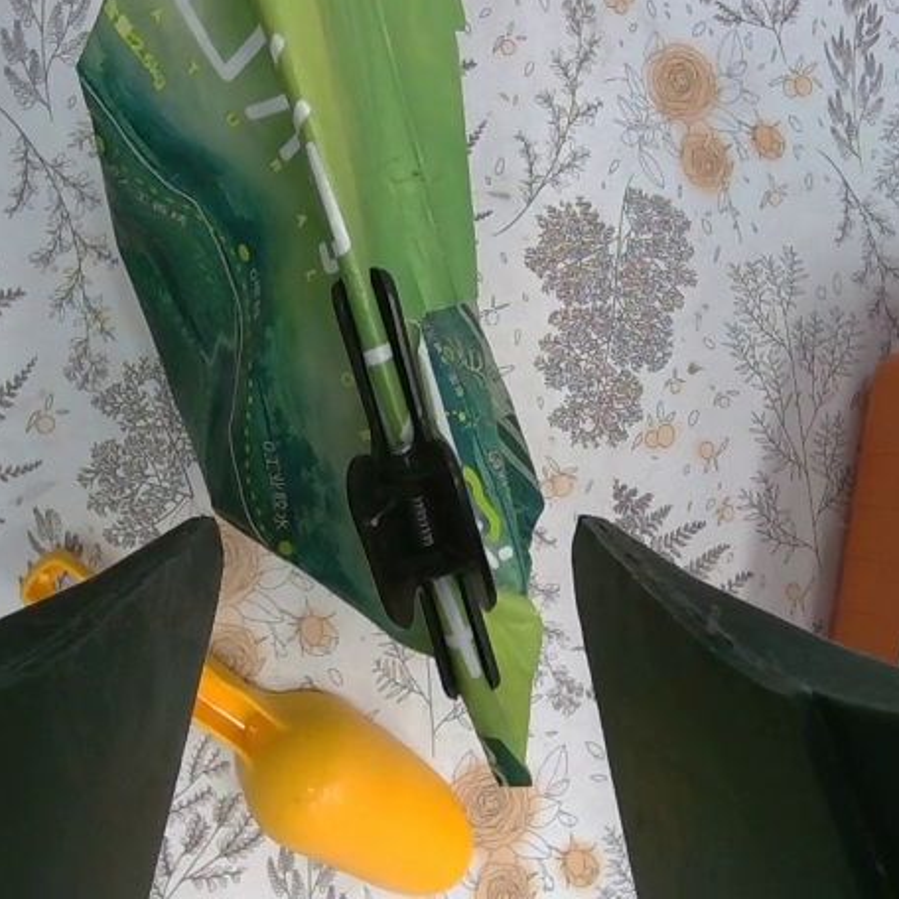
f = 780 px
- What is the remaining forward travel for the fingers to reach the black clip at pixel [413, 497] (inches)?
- 0.4 inches.
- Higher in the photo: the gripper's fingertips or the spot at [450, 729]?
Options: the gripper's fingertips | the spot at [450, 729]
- the gripper's fingertips
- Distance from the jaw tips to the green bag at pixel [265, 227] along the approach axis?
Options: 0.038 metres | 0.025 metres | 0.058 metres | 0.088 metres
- 0.088 metres
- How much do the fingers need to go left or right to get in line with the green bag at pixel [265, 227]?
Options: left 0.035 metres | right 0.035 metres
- left 0.035 metres
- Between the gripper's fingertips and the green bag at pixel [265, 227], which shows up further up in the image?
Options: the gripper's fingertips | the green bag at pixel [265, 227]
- the green bag at pixel [265, 227]
